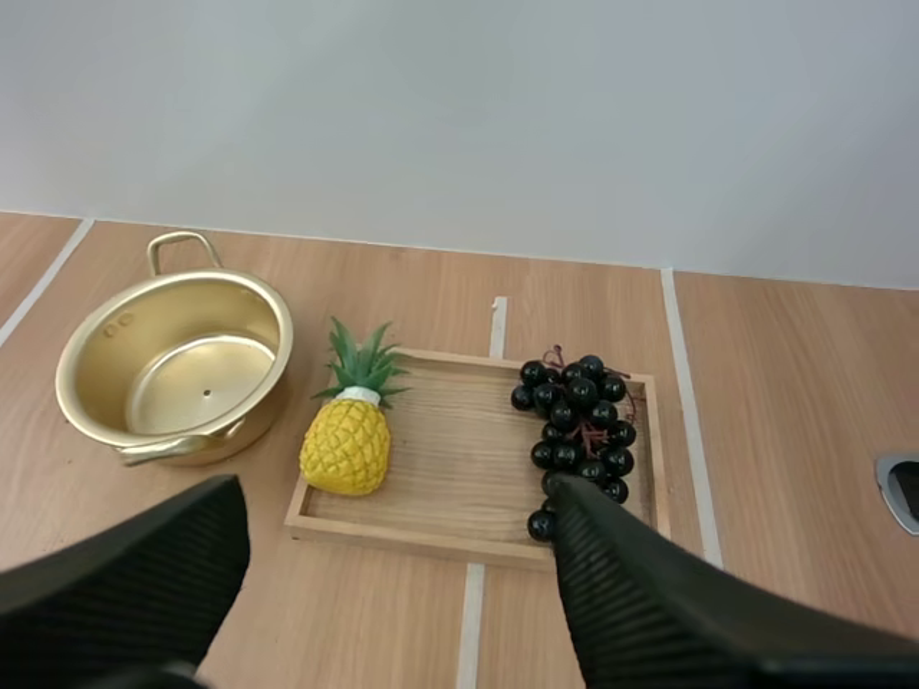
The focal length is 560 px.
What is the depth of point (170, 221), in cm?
58.8
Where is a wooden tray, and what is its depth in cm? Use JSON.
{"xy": [457, 495], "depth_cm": 40.7}
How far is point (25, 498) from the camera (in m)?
0.409
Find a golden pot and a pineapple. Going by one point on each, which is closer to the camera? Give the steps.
Golden pot: at (170, 372), depth ≈ 46.7 cm
Pineapple: at (346, 444), depth ≈ 36.8 cm
Compare the depths: 36.8 < 46.7
Closer: pineapple
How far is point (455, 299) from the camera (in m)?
0.535
